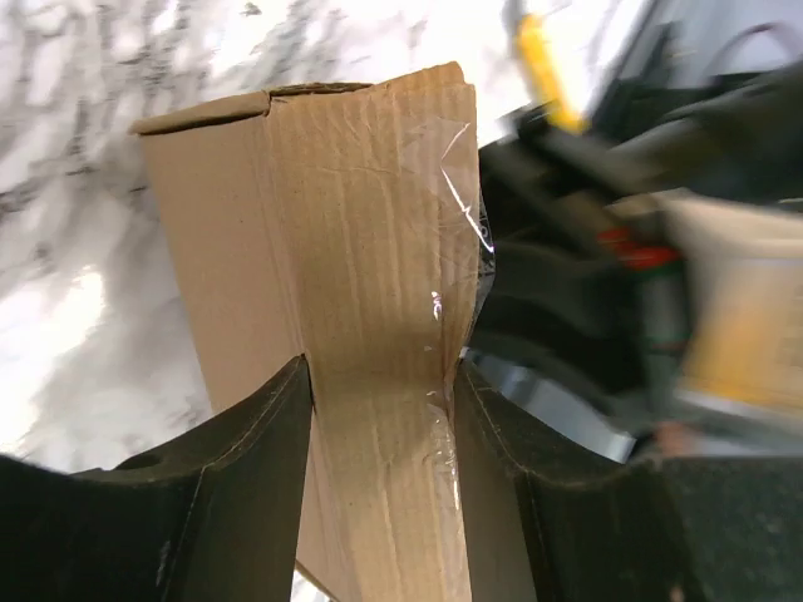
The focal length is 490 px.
Sideways adjustment for the express box at column 353, row 213?

Left by 6mm

How far forward is the express box at column 353, row 213, measured from the fingertips along where the gripper points?

Around 11mm

